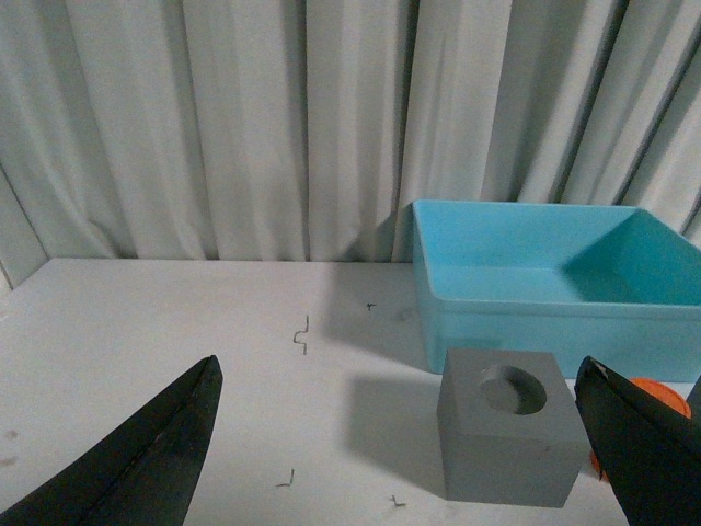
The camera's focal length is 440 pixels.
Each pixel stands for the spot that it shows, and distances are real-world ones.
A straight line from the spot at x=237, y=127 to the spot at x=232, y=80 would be 5 centimeters long.
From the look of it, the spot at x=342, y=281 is 61 centimeters from the camera.
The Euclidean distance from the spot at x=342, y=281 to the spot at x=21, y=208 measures 45 centimeters.
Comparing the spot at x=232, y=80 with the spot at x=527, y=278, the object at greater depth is the spot at x=527, y=278.
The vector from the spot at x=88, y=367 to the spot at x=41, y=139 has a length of 29 centimeters.
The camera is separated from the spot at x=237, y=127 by 53 centimeters.
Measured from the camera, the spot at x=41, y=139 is 53 centimeters away.
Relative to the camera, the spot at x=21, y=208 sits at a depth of 59 centimeters.
